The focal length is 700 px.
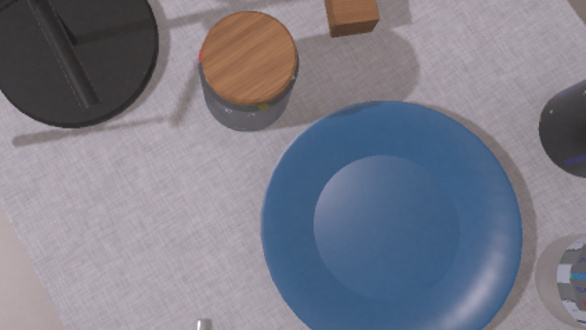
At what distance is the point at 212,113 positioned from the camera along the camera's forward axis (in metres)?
0.60

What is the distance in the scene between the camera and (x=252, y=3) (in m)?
0.63

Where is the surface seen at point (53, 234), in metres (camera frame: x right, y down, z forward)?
(-0.206, 0.060, 0.587)

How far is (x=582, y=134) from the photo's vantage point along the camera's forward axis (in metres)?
0.56

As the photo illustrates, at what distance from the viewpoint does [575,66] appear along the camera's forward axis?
0.64 m

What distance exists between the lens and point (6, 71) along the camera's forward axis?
587 mm

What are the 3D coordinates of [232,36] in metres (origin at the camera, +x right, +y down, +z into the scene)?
(-0.043, -0.093, 0.502)

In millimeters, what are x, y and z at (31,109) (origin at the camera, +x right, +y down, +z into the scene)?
(-227, -47, 584)

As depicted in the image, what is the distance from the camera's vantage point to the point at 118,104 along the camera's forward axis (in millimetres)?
591

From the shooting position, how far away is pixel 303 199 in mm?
600

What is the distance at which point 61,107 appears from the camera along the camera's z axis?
58.7cm

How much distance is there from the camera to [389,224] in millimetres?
608
